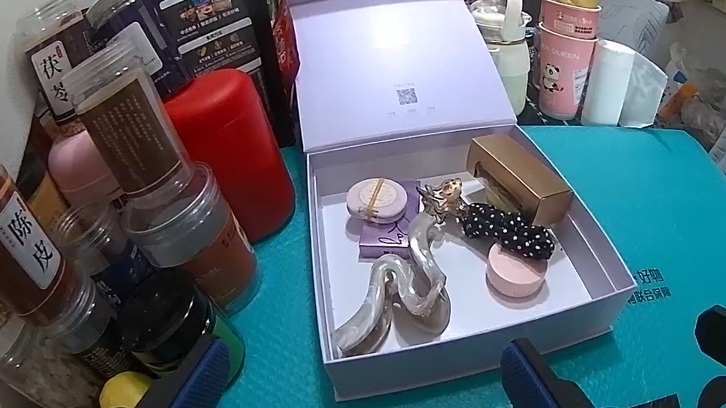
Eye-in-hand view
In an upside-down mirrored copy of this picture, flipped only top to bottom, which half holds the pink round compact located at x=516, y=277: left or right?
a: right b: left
a
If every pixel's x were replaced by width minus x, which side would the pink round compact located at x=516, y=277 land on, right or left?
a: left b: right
a
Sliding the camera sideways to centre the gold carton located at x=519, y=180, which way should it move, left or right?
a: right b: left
a
